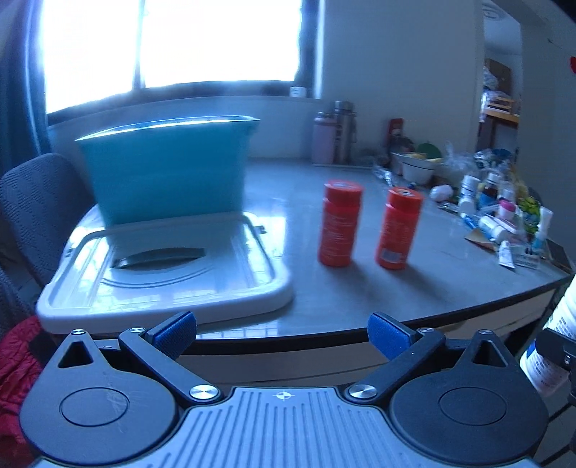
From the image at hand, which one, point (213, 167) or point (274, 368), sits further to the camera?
point (213, 167)

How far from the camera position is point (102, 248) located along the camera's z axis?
33.9cm

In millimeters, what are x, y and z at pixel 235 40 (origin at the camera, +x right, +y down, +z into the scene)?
(-208, -856, 855)

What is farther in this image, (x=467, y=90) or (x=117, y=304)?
(x=467, y=90)

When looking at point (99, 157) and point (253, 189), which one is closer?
point (99, 157)

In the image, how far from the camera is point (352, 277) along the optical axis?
338mm

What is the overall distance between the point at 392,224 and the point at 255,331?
0.714 feet

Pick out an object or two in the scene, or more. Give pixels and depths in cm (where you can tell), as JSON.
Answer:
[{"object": "bowl", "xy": [418, 169], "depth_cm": 76.1}, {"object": "grey chair", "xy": [36, 202]}, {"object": "teal storage bin", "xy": [166, 169], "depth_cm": 38.3}, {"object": "grey table", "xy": [360, 288], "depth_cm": 31.9}]

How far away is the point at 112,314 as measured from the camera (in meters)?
0.221

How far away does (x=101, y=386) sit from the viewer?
53 millimetres

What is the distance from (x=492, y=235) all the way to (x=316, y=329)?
18.72 inches

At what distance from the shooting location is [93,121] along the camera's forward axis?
76.4cm

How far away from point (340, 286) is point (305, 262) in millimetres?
64

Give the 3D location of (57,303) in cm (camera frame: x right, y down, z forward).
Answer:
(-26.3, 6.3, 22.4)

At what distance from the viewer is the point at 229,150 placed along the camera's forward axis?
398mm

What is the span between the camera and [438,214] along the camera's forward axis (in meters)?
0.570

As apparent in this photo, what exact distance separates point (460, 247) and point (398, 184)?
39.3 centimetres

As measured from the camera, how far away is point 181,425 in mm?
47
